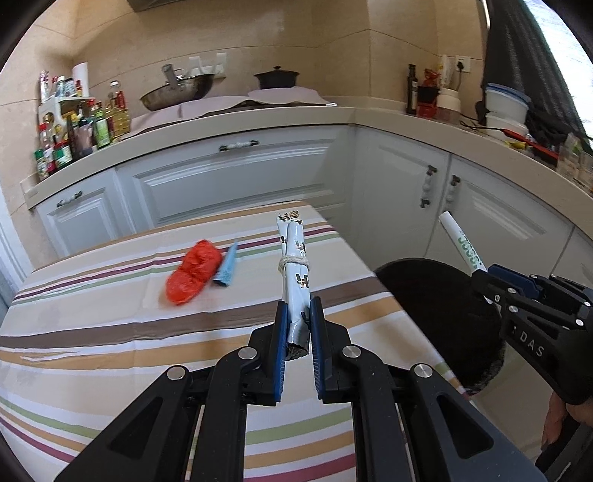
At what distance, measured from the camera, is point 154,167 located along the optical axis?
569 millimetres

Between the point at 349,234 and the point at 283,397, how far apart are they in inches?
34.81

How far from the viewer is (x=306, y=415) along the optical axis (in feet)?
0.48

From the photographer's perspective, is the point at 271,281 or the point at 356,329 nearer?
the point at 356,329

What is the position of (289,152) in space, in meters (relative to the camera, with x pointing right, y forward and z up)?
(-0.024, 0.716, 0.286)

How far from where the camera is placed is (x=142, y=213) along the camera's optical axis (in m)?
0.62

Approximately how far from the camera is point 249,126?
60.9cm

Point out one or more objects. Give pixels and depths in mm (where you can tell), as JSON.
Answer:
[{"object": "crumpled red plastic bag", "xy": [192, 270], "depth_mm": 253}, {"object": "flat blue packet", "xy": [227, 266], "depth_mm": 283}, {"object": "striped cloth tabletop", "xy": [105, 336]}]

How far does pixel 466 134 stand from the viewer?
35.6 centimetres

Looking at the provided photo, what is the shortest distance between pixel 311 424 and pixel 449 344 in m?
0.38

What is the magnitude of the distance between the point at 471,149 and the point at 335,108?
45.6 cm

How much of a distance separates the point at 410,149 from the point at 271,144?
41.3cm

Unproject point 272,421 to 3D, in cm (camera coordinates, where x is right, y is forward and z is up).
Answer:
(-2.0, 14.1, -14.1)

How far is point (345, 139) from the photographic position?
0.75 m

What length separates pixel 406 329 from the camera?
0.682 ft

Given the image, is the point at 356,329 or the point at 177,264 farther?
the point at 177,264

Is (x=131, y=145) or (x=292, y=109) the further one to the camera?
(x=292, y=109)

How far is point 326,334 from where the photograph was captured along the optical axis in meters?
0.09
